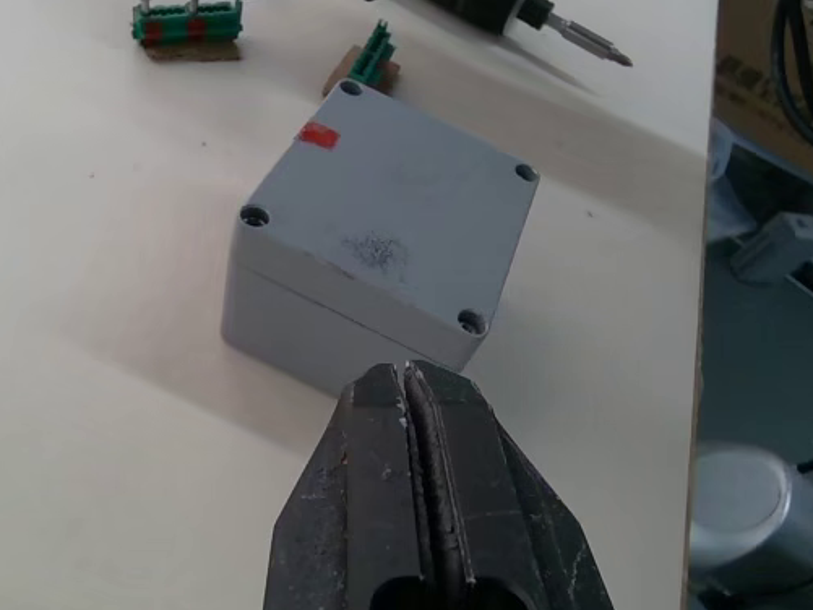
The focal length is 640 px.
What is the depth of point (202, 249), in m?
0.230
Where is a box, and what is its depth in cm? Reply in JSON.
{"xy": [375, 240], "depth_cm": 17.7}
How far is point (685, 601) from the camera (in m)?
0.202
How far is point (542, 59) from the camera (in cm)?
36.1
